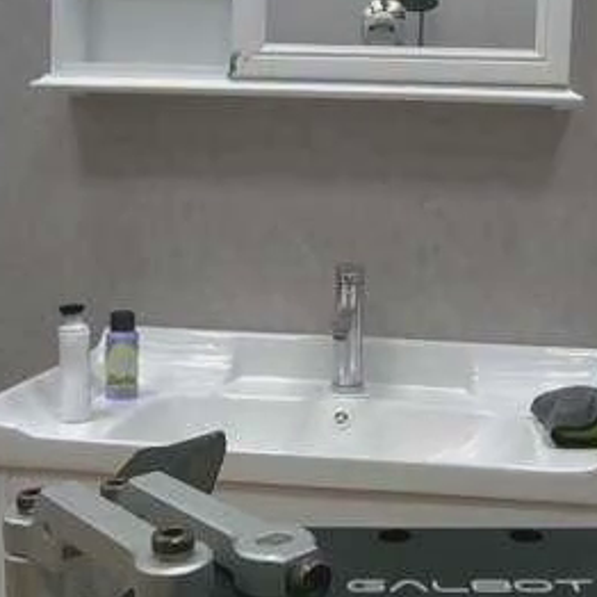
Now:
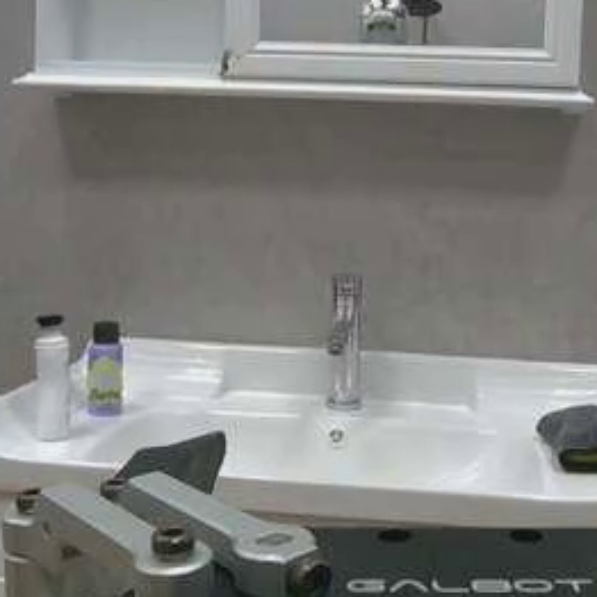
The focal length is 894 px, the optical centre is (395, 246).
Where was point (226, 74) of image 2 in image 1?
[234, 74]
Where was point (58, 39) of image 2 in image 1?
[72, 42]
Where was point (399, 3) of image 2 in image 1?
[398, 4]
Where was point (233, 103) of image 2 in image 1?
[241, 102]
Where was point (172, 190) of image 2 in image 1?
[182, 185]
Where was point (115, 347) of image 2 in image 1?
[131, 335]
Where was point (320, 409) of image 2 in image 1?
[325, 392]
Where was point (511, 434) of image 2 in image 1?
[506, 413]
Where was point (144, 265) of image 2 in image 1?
[156, 257]
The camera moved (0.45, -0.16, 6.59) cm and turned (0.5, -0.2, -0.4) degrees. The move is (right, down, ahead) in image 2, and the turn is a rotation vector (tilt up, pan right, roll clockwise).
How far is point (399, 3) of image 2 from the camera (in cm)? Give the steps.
Match in image 1: (398, 4)
Lens distortion: small
With the camera's turn undone = (398, 4) rotated by (-0.5, 0.2, 0.4) degrees = (403, 12)
Shift in y = 12 - 3 = 9 px, too small to triangulate
Estimated depth: about 122.1 cm
